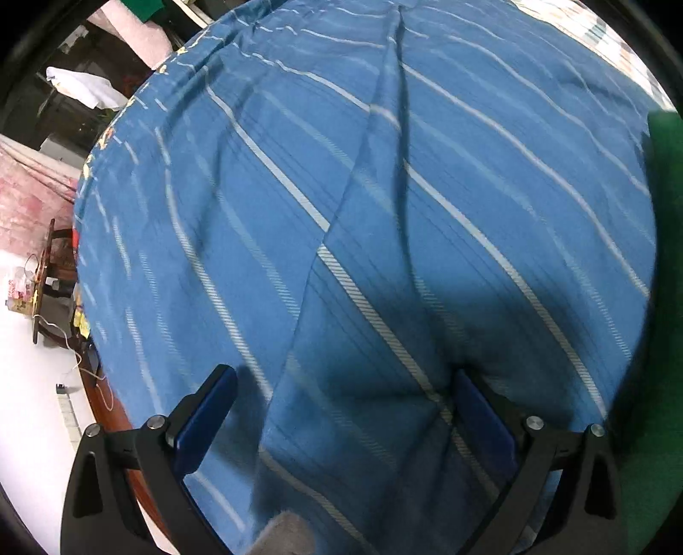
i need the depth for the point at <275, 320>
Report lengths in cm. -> The depth is 11.0 cm.
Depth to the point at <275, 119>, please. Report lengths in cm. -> 13.9 cm from the camera.
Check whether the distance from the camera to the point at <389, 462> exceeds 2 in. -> Yes.
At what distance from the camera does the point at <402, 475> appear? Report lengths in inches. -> 3.3 in from the camera.
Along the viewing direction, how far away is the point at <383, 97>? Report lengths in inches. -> 4.8 in from the camera.
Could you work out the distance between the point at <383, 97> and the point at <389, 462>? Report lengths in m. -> approx 0.183 m
